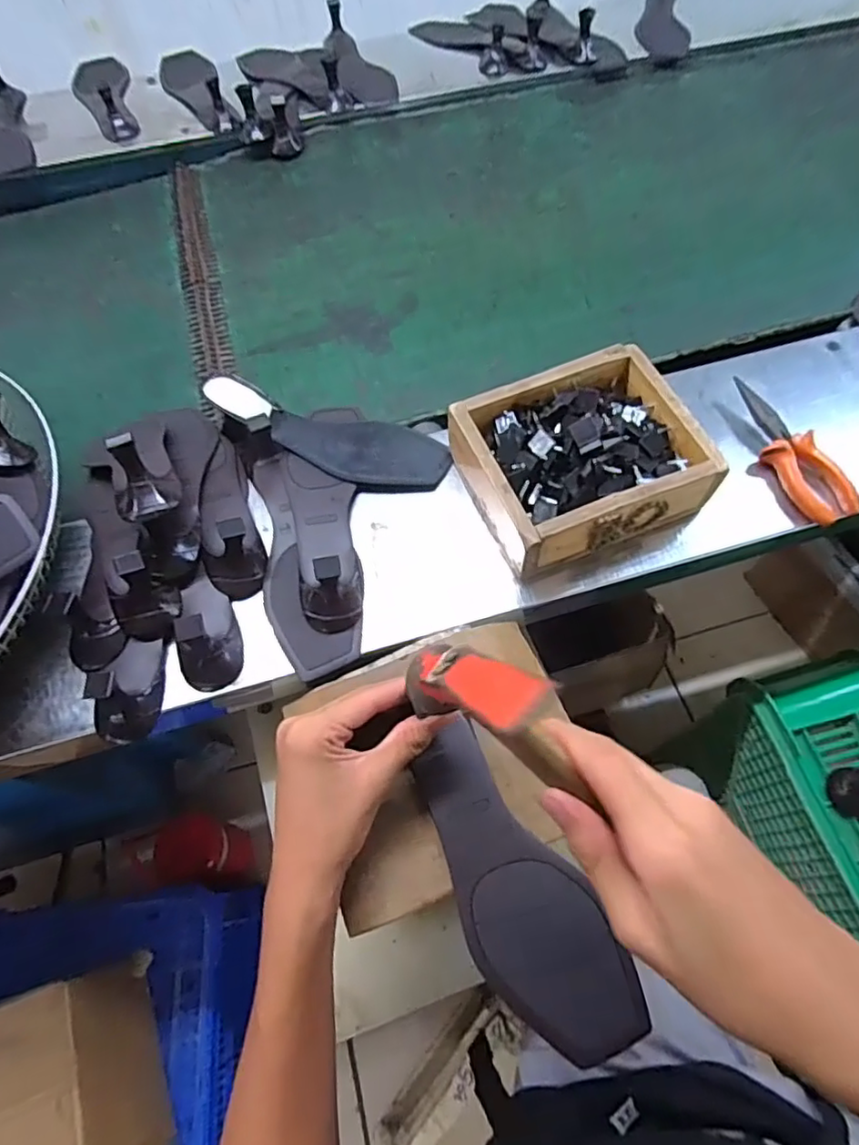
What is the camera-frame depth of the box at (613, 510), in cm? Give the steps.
Edge pixels: (472, 501), (694, 418)
Actual size across the line of sight ≈ 20.2 cm
Size in pixels = √((694 − 472)² + (501 − 418)²) = 237 px
Focal length ≈ 590 px
Depth = focal length × actual size / size in pixels = 590 × 20.2 / 237 = 50.3 cm
